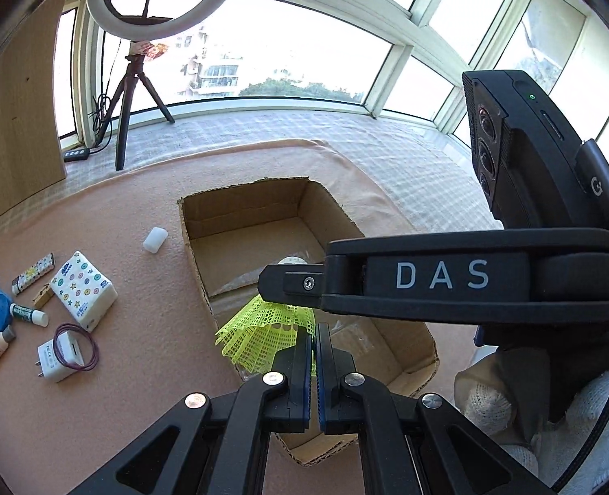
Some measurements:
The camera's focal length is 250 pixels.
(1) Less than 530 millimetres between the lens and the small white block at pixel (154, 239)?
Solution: Yep.
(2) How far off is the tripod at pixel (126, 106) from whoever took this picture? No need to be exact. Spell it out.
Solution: Two hundred seventy-six millimetres.
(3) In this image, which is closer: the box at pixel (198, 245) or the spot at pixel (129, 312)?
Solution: The spot at pixel (129, 312).
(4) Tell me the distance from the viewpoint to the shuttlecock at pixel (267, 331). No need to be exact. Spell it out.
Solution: One hundred twenty-eight millimetres.
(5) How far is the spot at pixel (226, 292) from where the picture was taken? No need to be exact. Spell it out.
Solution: Two hundred forty millimetres.
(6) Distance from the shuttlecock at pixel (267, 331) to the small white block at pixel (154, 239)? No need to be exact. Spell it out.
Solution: One hundred ninety-seven millimetres.
